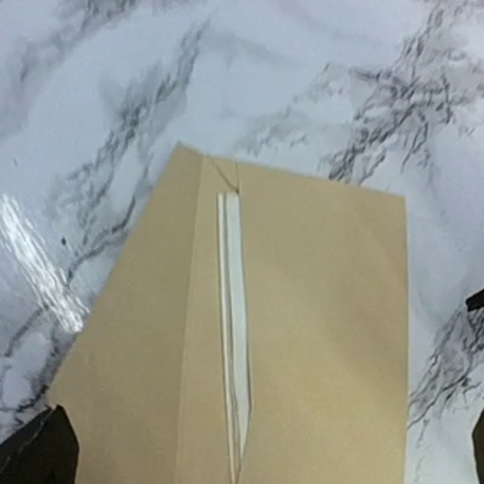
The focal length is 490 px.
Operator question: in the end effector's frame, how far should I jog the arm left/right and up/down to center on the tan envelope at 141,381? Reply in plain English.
Go 52 mm left and 54 mm down.
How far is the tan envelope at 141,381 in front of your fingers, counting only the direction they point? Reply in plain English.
Around 66 mm forward.
